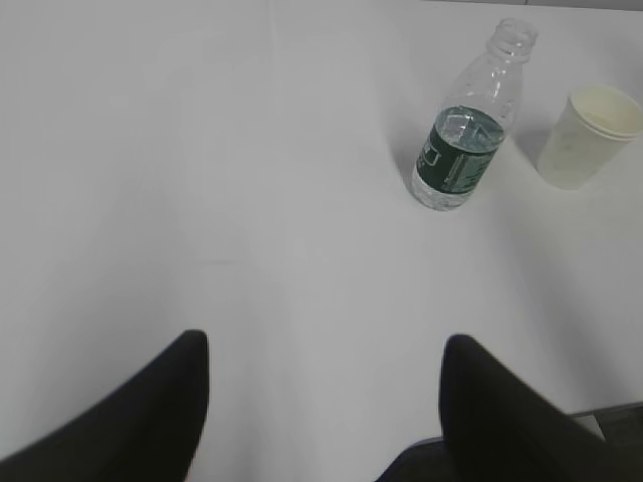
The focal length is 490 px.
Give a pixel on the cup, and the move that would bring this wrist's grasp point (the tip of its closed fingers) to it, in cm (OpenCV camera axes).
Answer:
[589,136], offset (23.8, -11.1, 32.6)

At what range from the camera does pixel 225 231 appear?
40.4cm

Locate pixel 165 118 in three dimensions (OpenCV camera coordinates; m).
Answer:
(-0.149, -0.101, 0.473)

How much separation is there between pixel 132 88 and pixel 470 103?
32.3 cm

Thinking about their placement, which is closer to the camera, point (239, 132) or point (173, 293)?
point (173, 293)

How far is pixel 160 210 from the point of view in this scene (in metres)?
0.41

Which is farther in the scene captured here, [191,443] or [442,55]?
[442,55]

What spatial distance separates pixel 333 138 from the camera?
0.50m

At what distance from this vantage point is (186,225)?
1.316 ft

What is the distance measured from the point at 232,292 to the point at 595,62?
604 mm

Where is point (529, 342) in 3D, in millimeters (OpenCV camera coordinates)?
(161, 92, 385)

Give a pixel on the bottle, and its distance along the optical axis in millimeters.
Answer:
[466,125], 386 millimeters

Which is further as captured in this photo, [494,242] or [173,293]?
[494,242]

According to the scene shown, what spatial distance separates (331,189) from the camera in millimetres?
454

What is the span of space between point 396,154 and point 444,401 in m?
0.40

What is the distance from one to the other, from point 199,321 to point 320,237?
123mm

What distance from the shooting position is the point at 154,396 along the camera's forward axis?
87 millimetres

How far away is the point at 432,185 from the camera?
0.44 meters

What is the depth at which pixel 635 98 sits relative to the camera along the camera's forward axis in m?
0.65
